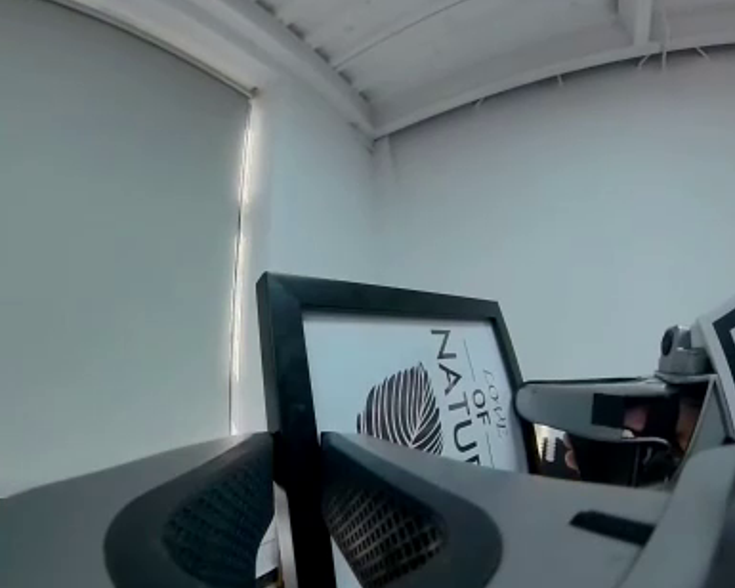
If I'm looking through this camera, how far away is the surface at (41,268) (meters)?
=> About 0.593 meters.
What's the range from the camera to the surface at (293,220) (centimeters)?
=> About 147.3 centimeters.
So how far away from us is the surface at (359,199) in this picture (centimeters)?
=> About 213.6 centimeters.
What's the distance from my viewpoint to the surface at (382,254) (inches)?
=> About 92.3 inches.
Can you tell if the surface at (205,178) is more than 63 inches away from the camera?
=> No.
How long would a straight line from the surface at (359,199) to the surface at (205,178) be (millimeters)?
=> About 1182 millimeters.
